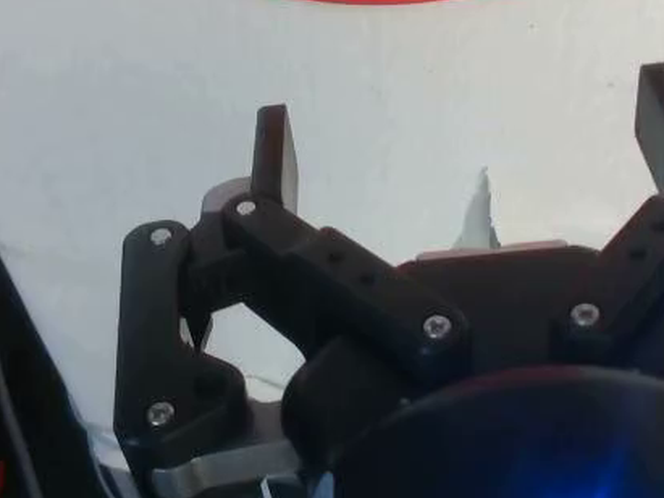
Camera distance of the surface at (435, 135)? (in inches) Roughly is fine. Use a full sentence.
The estimated depth of the surface at (435, 135) from the camera is 26 in.
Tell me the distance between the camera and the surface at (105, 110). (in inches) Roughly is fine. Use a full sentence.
The distance from the camera to the surface at (105, 110) is 26 in.
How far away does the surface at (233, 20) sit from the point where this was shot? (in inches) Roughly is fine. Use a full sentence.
The camera's distance to the surface at (233, 20) comes out to 24 in.
